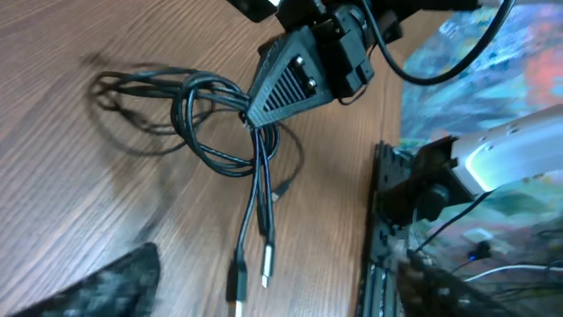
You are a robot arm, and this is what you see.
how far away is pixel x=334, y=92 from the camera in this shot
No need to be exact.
25 centimetres

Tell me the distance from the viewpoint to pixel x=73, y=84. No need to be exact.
37 centimetres

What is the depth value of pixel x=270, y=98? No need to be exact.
23 centimetres

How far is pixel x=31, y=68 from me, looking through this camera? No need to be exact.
36 centimetres

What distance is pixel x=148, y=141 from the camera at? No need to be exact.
38 centimetres

